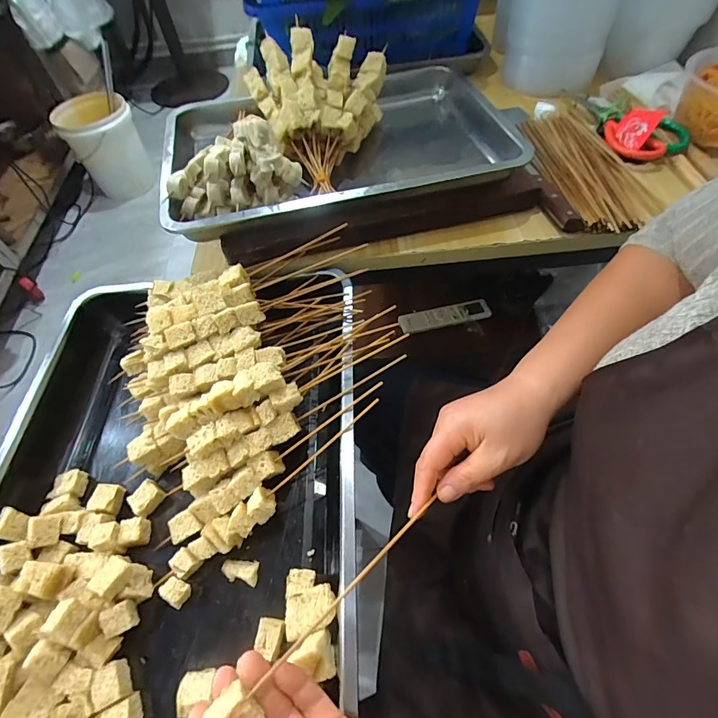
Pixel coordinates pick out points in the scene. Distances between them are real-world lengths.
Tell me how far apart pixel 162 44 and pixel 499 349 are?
8.221 feet

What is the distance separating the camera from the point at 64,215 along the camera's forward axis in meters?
1.82

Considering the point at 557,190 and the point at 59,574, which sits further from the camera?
the point at 557,190

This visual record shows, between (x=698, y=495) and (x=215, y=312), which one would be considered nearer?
(x=698, y=495)

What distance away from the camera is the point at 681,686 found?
18.3 centimetres

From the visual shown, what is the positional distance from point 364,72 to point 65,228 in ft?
5.54

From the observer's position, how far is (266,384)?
16.16 inches

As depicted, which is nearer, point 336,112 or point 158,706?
point 158,706

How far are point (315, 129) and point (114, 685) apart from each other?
2.121ft

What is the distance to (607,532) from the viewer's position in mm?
240

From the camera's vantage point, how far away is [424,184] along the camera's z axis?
0.51 m

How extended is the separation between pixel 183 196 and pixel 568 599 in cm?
57.6

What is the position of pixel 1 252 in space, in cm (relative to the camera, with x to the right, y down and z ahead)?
(-120.8, -35.9, 136.1)

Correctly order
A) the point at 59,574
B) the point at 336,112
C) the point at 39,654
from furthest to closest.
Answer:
the point at 336,112
the point at 59,574
the point at 39,654

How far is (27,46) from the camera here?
153.3 cm

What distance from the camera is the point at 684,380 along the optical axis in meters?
0.22

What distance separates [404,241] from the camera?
1.849 feet

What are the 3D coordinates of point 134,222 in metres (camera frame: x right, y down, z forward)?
(-0.983, -0.598, 1.760)

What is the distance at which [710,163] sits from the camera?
61.0 centimetres

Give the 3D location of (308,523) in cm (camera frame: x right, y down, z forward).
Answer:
(-5.3, 17.3, 42.1)

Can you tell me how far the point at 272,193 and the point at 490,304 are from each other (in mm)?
537

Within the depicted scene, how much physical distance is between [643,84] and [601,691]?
908 millimetres

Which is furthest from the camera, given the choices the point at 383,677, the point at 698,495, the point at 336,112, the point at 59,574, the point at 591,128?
the point at 591,128
